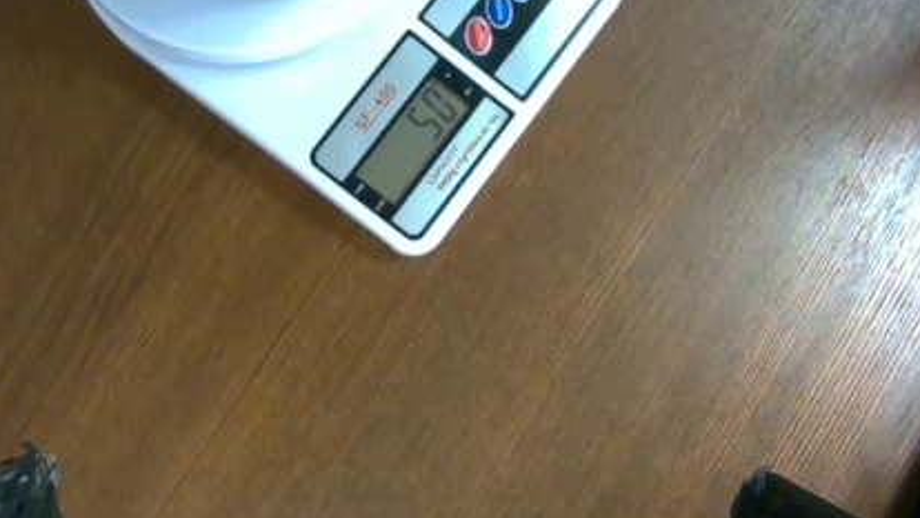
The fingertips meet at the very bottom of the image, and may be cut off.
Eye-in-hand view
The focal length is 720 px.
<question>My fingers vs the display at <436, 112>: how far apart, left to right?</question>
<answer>My estimate is 1.2 centimetres right.</answer>
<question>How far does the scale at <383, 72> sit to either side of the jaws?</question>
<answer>Should be 0.9 centimetres left.</answer>
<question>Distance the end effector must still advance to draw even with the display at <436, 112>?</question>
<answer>That'd be 21.9 centimetres.</answer>
